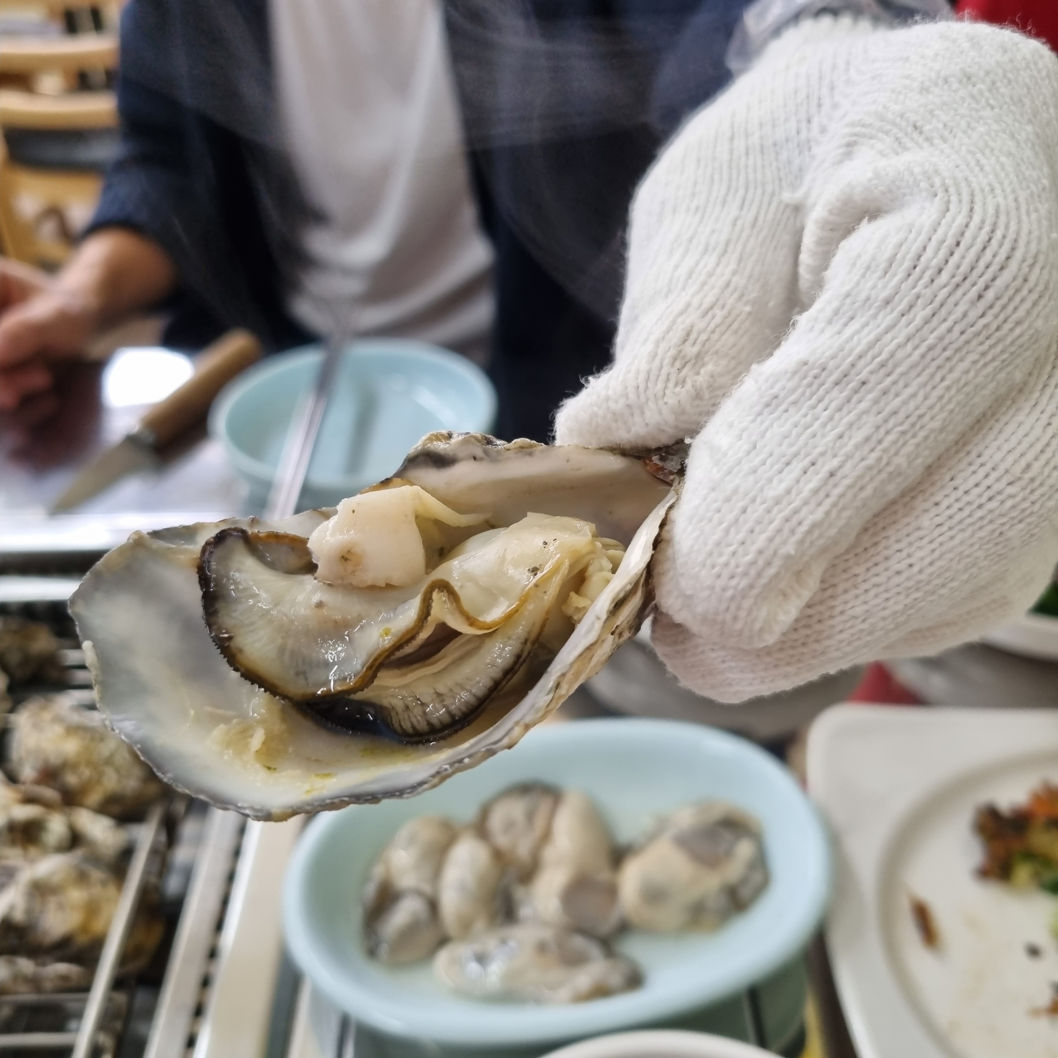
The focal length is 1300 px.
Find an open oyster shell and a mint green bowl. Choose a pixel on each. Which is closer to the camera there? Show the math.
Open oyster shell: at (273, 729), depth: about 26.1 cm
Mint green bowl: at (353, 414), depth: about 50.5 cm
Depths: 26.1 < 50.5
Closer: open oyster shell
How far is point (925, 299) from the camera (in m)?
0.240
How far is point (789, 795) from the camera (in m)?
0.356
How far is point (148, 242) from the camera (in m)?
0.632
